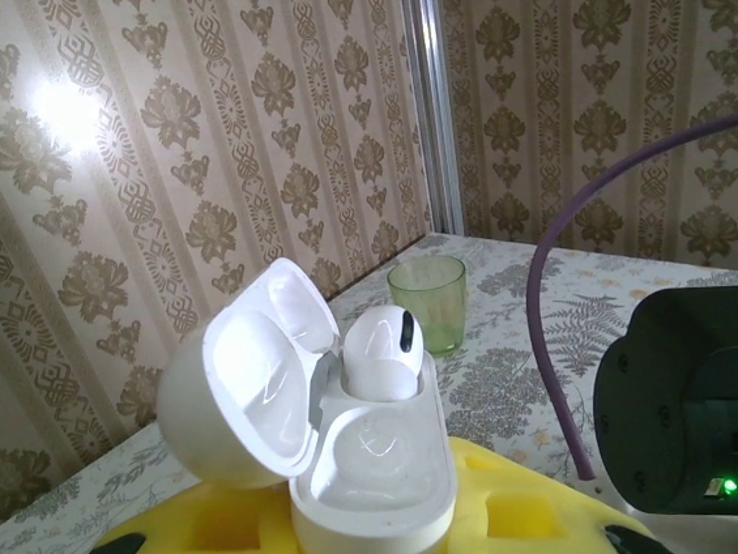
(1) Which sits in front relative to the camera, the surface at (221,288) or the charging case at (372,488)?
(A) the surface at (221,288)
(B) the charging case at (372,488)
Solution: B
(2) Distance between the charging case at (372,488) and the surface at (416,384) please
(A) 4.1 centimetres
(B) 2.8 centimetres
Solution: B
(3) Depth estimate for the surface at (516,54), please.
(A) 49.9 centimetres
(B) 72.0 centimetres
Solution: B
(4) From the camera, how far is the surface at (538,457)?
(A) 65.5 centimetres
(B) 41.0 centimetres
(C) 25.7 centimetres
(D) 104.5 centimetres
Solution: B
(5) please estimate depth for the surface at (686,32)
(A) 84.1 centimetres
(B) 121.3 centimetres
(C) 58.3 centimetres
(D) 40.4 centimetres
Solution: C
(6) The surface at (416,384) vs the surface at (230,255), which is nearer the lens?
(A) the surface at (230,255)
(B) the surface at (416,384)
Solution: B
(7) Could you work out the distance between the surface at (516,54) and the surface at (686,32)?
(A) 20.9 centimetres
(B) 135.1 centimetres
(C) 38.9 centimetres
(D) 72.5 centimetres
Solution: A
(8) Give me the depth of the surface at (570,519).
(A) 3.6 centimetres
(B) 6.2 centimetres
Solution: B
